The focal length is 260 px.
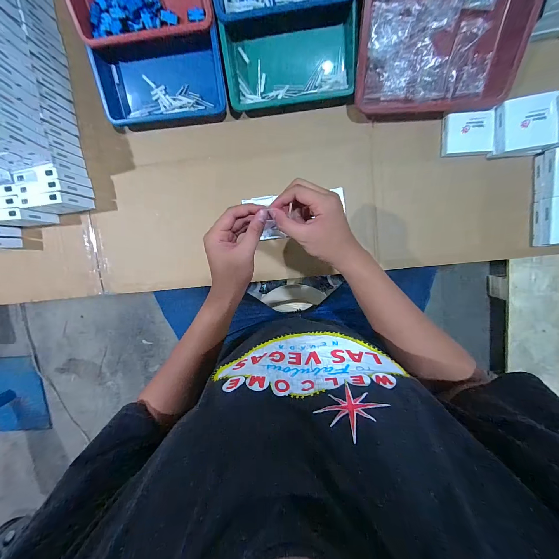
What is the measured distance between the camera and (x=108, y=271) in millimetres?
591

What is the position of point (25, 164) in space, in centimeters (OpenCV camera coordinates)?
(-46.5, -21.1, 47.1)

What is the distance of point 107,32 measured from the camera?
17.84 inches

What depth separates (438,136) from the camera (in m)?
0.493

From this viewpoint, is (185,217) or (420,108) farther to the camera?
(185,217)

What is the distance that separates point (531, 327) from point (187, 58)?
1588 mm

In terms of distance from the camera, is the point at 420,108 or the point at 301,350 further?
the point at 420,108

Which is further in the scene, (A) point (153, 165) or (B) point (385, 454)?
(A) point (153, 165)

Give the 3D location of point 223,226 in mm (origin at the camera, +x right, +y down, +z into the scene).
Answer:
(-76, -72, 351)

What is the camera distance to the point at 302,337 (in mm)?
361

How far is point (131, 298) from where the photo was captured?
4.419 feet

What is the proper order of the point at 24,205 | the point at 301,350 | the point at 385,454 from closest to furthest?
the point at 385,454, the point at 301,350, the point at 24,205

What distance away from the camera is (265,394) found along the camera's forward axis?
27.1 cm

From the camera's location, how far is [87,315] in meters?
1.384

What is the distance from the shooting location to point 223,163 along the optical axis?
0.591 m

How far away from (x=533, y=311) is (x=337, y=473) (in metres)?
1.436

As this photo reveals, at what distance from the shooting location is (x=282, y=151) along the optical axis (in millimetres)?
594

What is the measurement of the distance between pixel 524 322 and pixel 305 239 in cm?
134.8

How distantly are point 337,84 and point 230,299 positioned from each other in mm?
451

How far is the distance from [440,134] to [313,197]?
356mm

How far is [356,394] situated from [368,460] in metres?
0.064

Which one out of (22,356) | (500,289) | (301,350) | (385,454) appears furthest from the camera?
(22,356)

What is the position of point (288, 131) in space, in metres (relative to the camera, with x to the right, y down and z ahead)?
(0.020, -0.333, 0.577)
